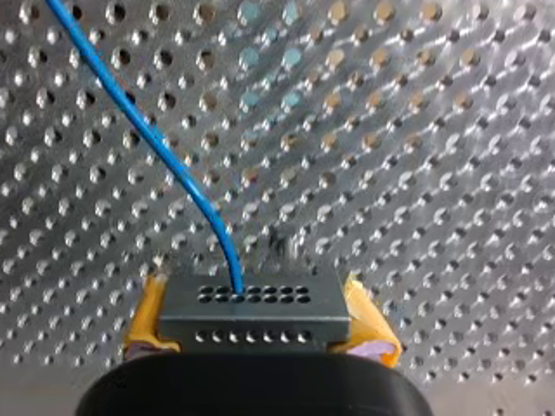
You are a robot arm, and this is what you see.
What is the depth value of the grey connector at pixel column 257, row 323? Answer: Estimated at 11.0 centimetres.
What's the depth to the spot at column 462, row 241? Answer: That's 28.6 centimetres.
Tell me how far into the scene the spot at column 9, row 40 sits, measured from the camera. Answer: It's roughly 24.2 centimetres from the lens.
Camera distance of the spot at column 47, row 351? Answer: It's about 32.3 centimetres away.
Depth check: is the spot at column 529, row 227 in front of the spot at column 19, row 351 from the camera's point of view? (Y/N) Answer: Y
